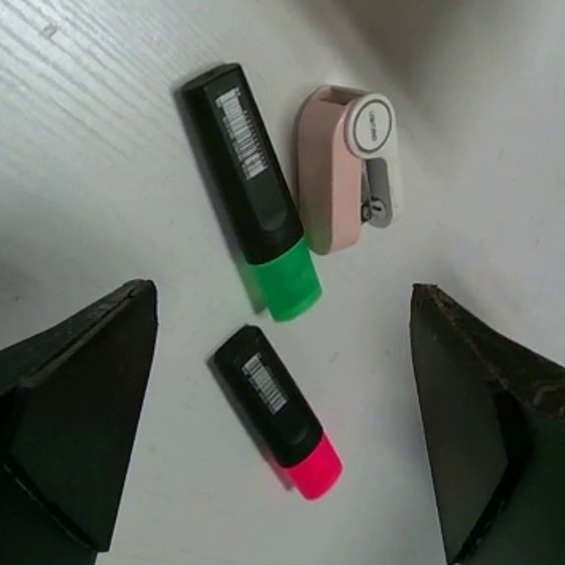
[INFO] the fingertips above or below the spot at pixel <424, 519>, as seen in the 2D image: Above.
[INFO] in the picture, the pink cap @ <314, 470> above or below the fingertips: Below.
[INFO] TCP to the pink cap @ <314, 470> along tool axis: 16 mm.
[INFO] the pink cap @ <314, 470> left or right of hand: Right.
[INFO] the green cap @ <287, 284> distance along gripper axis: 59 mm.
